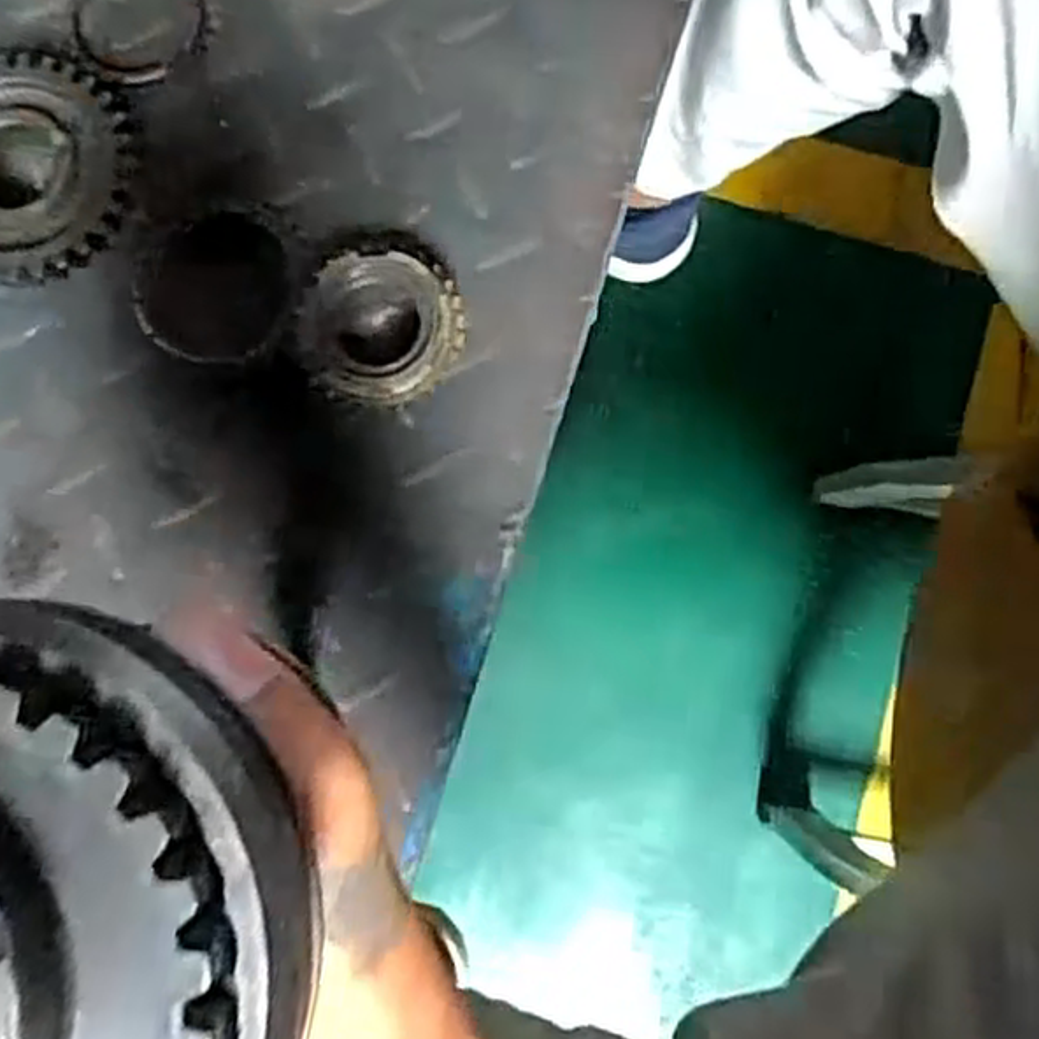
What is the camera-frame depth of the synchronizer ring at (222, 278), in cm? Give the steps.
Edge pixels: (213, 208), (213, 368)
Real size parallel to the image plane ≈ 5.6 cm
Size in the image = 368 − 208 = 160 px
Focal length ≈ 1200 px
Distance = focal length × real size ÷ size in the image = 1200 × 5.6 ÷ 160 = 42.0 cm
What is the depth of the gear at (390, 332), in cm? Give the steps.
Edge pixels: (294, 325), (465, 325)
Real size parallel to the image plane ≈ 5.8 cm
Size in the image = 465 − 294 = 171 px
Distance = focal length × real size ÷ size in the image = 1200 × 5.8 ÷ 171 = 40.7 cm
